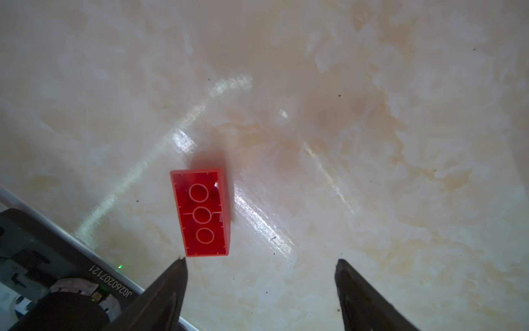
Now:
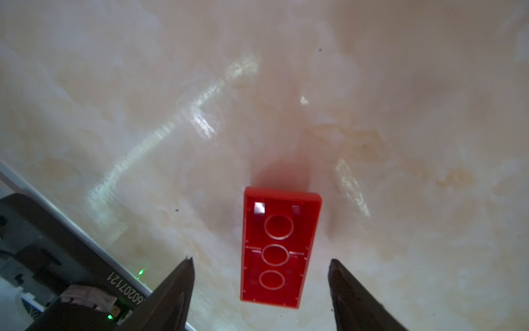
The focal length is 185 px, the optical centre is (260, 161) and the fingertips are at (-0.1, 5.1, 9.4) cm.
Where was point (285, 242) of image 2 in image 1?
[205, 204]
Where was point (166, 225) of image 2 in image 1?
[131, 215]
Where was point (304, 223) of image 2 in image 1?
[214, 188]
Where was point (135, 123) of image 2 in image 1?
[99, 141]
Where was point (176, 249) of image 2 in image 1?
[141, 234]
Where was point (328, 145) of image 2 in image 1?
[229, 136]
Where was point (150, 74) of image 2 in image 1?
[106, 106]
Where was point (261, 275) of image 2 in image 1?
[196, 233]
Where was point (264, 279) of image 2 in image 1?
[200, 236]
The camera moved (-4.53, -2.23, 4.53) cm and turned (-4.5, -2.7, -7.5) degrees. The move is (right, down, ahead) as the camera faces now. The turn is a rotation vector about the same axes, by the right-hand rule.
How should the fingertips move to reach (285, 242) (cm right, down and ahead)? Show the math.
Match in image 1: (205, 204)
Lens distortion: small
Corrected for the turn = (205, 204) rotated by (4.5, 2.7, 7.5) degrees = (211, 182)
Disparity in x = 211 − 285 = -74 px
Pixels from centre = 211 − 260 = -49 px
Depth = (focal length × move right − pixels from centre × move ahead) ÷ disparity = (185 × (-4.53) − (-49) × 4.53) ÷ (-74) = (-838.05 − (-221.97)) ÷ (-74) = -616.08 ÷ (-74) = 8.3 cm
Right of the camera ≈ 1.1 cm
Down from the camera ≈ 3.4 cm
From the fingertips = (right, down, depth) − fingertips = (1.1, 3.4, 8.3) − (-0.1, 5.1, 9.4) = (1.2, -1.7, -1.1) cm
Between the fingers? no
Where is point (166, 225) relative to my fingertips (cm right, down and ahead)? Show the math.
Match in image 1: (131, 215)
Lens distortion: small
Corrected for the turn = (131, 215) rotated by (4.5, 2.7, 7.5) degrees = (141, 182)
Disparity in y = 182 − 225 = -43 px
Pixels from centre = 182 − 161 = 21 px
Depth = (focal length × move down − pixels from centre × move ahead) ÷ disparity = (185 × (-2.23) − 21 × 4.53) ÷ (-43) = (-412.55 − 95.13) ÷ (-43) = -507.68 ÷ (-43) = 11.8 cm
Right of the camera ≈ -6.0 cm
Down from the camera ≈ 3.8 cm
From the fingertips = (right, down, depth) − fingertips = (-6.0, 3.8, 11.8) − (-0.1, 5.1, 9.4) = (-5.9, -1.3, 2.4) cm
Between the fingers? no
